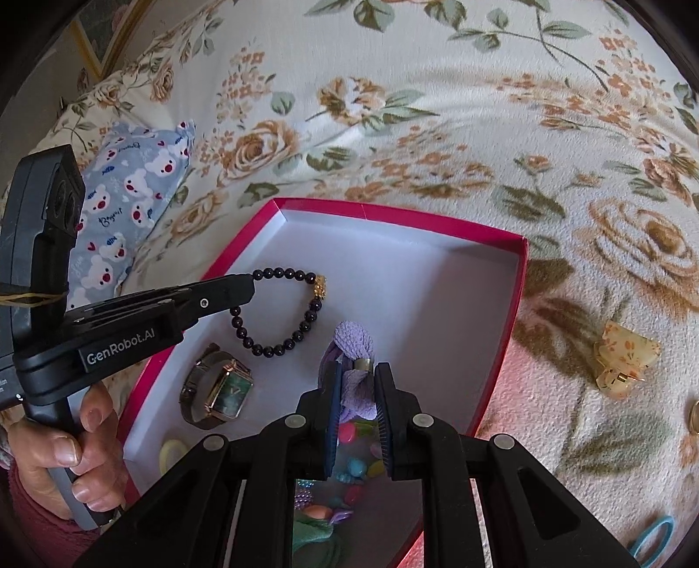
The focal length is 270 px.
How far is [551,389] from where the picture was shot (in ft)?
0.35

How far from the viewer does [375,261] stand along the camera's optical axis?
0.19m

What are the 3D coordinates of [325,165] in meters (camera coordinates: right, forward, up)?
(-0.038, 0.317, 0.174)

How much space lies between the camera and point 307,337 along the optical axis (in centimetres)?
16.9

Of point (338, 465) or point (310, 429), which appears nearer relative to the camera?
point (310, 429)

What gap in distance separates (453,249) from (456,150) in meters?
0.15

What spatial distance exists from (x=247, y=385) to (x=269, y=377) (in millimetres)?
15

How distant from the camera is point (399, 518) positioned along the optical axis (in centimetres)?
9.4

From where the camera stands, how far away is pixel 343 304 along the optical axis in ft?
0.57

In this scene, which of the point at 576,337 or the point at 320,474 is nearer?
the point at 320,474

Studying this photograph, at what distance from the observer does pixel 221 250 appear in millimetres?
285

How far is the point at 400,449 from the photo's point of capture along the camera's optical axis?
6.8cm

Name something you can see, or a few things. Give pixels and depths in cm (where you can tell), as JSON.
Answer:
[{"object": "purple fabric hair tie", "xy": [354, 341]}, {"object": "gold charm", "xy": [320, 287], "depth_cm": 18.1}, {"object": "blue bear-print pillow", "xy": [127, 196]}, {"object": "square-faced watch", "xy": [223, 388], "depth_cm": 14.1}, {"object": "gold ring", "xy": [694, 417]}]

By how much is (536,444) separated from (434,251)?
13.5 cm

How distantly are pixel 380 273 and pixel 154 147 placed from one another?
62.8 centimetres

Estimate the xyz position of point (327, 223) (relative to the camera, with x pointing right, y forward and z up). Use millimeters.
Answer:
(-23, 216, 63)

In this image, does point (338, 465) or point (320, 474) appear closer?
point (320, 474)

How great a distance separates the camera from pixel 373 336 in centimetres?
15.6
